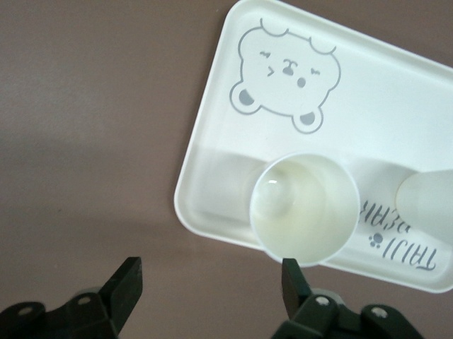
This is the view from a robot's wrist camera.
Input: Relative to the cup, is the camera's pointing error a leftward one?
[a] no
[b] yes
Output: b
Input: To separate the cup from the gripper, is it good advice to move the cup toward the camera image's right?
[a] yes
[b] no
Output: a
